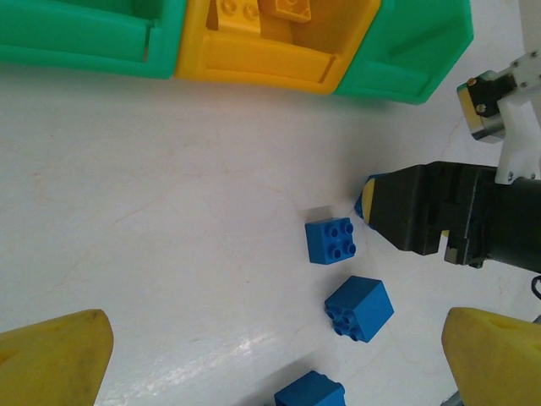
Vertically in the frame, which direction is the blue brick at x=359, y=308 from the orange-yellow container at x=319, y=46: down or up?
Down
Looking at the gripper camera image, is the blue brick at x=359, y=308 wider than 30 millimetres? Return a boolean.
True
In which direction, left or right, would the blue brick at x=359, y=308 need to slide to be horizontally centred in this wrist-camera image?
Left
